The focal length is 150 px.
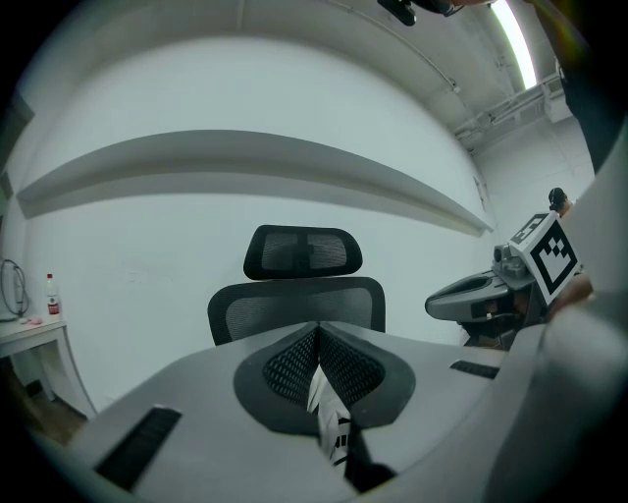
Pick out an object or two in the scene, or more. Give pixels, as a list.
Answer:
- bag (332, 417)

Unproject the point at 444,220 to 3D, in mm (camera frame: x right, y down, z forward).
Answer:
(1057, -251, 964)

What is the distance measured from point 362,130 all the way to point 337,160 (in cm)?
21.7

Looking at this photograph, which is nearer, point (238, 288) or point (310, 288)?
point (238, 288)

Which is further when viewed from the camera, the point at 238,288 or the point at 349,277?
the point at 349,277

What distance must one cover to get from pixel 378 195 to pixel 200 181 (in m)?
0.79

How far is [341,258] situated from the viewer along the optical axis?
47.4cm

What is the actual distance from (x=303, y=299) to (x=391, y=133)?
2.973 ft

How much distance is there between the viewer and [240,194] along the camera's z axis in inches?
18.63

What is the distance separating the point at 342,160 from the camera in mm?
525

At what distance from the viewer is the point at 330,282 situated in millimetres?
454

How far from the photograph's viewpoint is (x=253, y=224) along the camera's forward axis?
482 millimetres

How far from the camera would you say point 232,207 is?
1.507 ft

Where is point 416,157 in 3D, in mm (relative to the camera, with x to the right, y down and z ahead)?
(581, -536, 665)

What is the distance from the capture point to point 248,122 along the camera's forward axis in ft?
1.16

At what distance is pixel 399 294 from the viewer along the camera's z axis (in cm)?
66.6

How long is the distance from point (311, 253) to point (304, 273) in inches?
2.58

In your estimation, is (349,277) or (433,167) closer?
(349,277)
